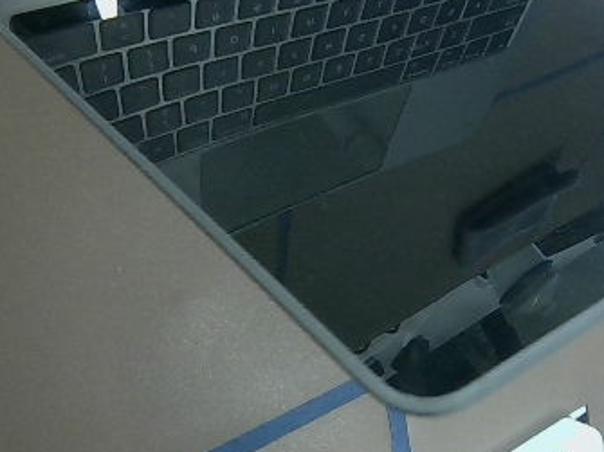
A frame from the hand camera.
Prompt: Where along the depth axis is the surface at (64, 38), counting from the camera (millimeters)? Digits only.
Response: 230

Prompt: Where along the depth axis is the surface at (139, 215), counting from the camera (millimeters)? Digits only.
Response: 307

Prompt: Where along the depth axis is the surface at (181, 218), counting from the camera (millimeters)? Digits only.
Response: 316

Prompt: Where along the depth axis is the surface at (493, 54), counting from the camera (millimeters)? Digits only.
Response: 216

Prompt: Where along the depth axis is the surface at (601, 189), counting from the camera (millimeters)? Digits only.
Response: 161

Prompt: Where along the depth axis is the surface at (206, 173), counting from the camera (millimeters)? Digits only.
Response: 170

